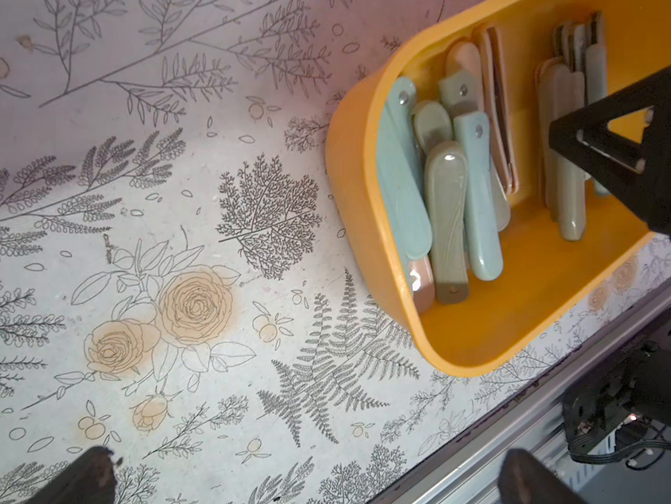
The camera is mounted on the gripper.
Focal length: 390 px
How far from the spot at (670, 372) is the aluminium rail located at (468, 483), in millimetres?
214

Is the aluminium rail located at (468, 483) at a shallower depth than the spot at (487, 45)? Reply YES or NO.
NO.

what is distance of the spot at (522, 53) to the camera
Give it in millimetres.
265

checking depth order, the spot at (75, 356) or the spot at (670, 372) nearer the camera?
spot at (75, 356)

